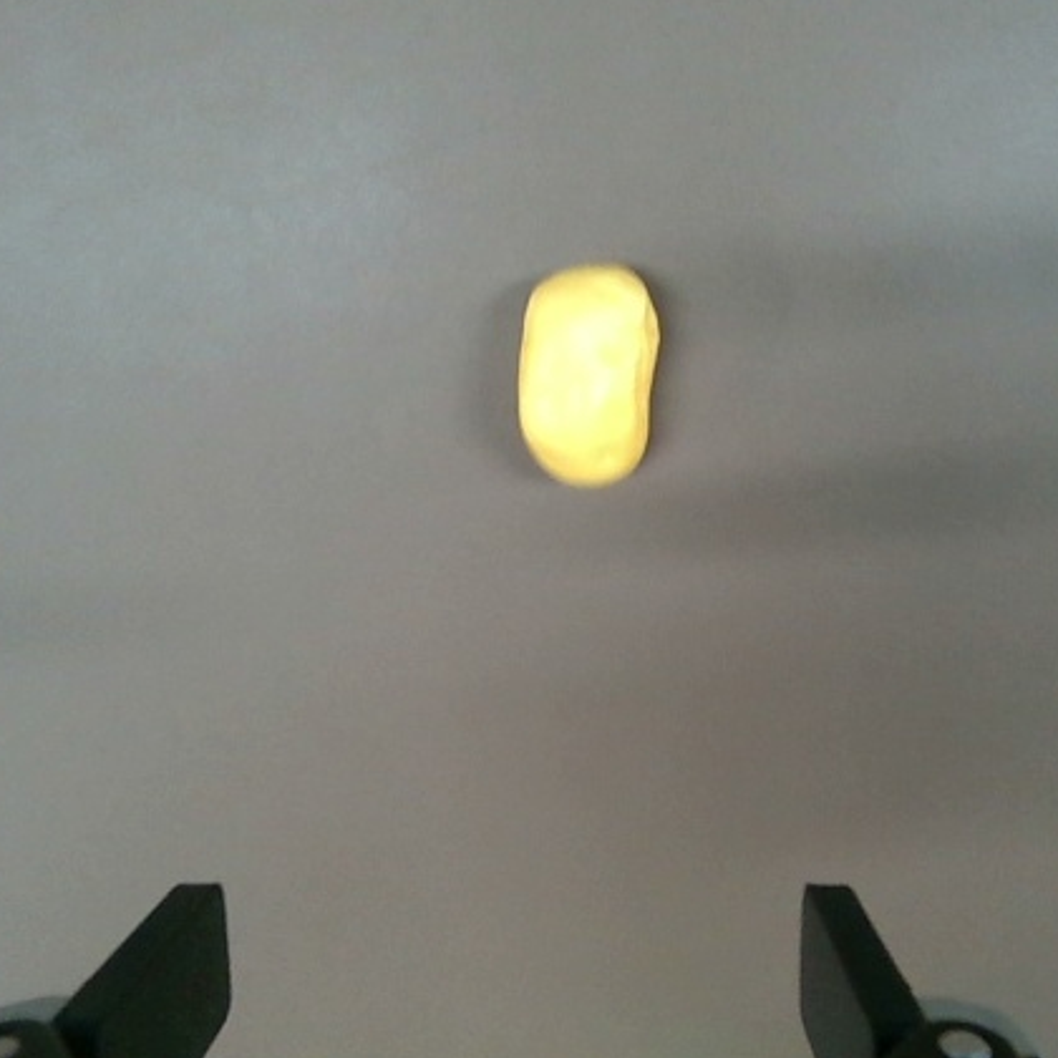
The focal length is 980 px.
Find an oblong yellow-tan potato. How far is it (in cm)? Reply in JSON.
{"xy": [588, 348], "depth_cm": 39.3}
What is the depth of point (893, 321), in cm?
43.4
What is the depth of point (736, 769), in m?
0.51
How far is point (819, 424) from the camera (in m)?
0.45
